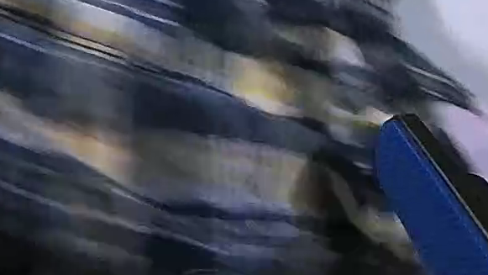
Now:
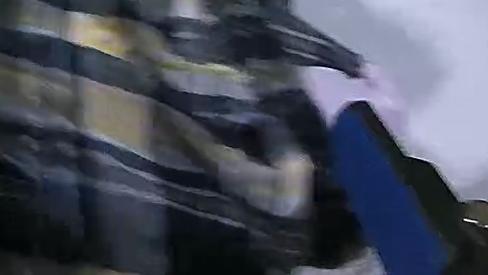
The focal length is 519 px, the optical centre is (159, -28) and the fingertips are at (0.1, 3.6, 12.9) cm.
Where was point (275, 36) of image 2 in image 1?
[411, 76]
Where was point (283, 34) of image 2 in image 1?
[415, 74]
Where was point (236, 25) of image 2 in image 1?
[382, 69]
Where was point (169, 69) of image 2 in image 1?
[334, 121]
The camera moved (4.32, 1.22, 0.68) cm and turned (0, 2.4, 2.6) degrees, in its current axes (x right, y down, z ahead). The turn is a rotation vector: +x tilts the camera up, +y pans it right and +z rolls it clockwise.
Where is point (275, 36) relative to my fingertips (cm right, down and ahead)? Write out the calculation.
Match in image 1: (411, 76)
Lens distortion: too large to triangulate
Estimated depth ≈ 13.6 cm
Right of the camera = (x - centre x) · depth / focal length = (275 - 159) · 13.6 / 519 = 3.0 cm
Down from the camera = (y - centre y) · depth / focal length = (36 - (-28)) · 13.6 / 519 = 1.7 cm
Offset = (right, down, depth) - fingertips = (3.0, 1.7, 13.6) - (0.1, 3.6, 12.9) = (2.9, -1.9, 0.7) cm
Between the fingers? maybe
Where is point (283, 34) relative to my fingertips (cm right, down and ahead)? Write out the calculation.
Match in image 1: (415, 74)
Lens distortion: too large to triangulate
Estimated depth ≈ 13.7 cm
Right of the camera = (x - centre x) · depth / focal length = (283 - 159) · 13.7 / 519 = 3.3 cm
Down from the camera = (y - centre y) · depth / focal length = (34 - (-28)) · 13.7 / 519 = 1.6 cm
Offset = (right, down, depth) - fingertips = (3.3, 1.6, 13.7) - (0.1, 3.6, 12.9) = (3.2, -2.0, 0.8) cm
Between the fingers? maybe
